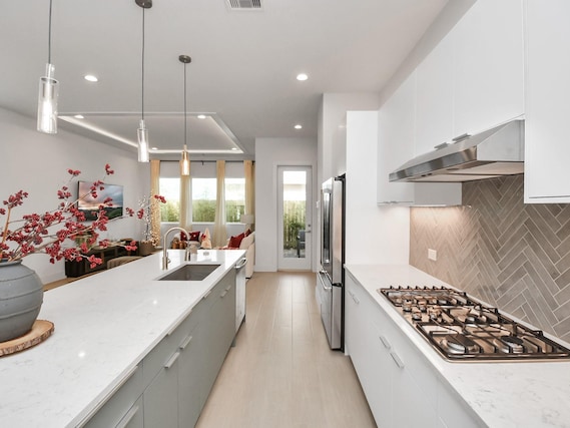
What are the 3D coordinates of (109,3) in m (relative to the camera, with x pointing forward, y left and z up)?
(2.19, 1.31, 1.57)

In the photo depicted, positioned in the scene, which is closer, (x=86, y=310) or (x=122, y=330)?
(x=122, y=330)

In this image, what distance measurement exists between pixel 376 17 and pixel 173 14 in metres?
1.61

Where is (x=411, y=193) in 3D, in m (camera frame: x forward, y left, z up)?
(1.98, -0.86, 0.14)

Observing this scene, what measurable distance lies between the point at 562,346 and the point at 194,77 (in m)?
3.75

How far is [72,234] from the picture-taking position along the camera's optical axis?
1.12 meters

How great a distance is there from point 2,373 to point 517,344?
5.50 ft

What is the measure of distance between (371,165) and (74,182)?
620 centimetres

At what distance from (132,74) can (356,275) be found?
3284mm

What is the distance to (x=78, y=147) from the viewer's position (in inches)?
239

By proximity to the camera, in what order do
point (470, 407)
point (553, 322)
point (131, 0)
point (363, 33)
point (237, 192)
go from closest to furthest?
point (470, 407), point (553, 322), point (131, 0), point (363, 33), point (237, 192)

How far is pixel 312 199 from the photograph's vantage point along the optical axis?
6243 mm

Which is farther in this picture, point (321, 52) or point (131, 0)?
point (321, 52)

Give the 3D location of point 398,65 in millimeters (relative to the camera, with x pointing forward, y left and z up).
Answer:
(3138, -1225, 1604)

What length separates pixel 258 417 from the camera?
1.90 m

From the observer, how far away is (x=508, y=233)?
58.3 inches

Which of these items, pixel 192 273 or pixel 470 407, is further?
pixel 192 273

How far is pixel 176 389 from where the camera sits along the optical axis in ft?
4.53

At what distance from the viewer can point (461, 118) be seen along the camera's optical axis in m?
1.33

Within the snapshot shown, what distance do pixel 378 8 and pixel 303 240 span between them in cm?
453

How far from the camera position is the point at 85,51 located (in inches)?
114

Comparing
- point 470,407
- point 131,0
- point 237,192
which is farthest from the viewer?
point 237,192

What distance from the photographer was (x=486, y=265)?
1.65 meters
